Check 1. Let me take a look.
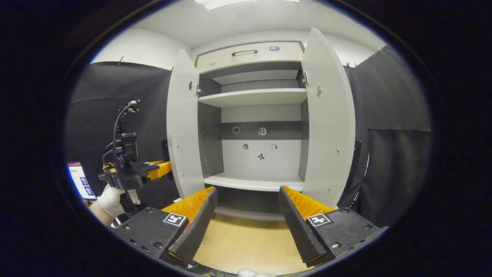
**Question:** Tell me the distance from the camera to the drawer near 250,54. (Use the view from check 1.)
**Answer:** 12.3 inches

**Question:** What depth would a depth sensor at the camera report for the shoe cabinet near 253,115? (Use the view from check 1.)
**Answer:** 21.9 inches

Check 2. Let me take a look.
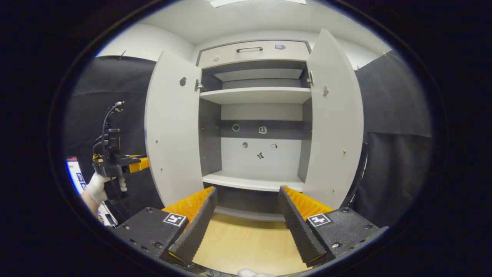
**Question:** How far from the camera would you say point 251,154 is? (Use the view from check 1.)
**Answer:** 23.1 inches

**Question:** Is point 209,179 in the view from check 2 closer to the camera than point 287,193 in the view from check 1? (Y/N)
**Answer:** N

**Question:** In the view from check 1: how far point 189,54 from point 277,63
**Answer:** 16.2 inches

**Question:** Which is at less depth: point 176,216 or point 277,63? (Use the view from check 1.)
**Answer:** Point 176,216

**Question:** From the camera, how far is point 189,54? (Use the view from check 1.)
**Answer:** 15.2 inches

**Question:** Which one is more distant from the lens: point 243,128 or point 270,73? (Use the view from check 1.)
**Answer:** Point 243,128

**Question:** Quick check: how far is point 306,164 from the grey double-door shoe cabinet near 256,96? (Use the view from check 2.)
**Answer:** 12.6 inches

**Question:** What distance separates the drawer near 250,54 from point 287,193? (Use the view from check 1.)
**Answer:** 17.5 inches

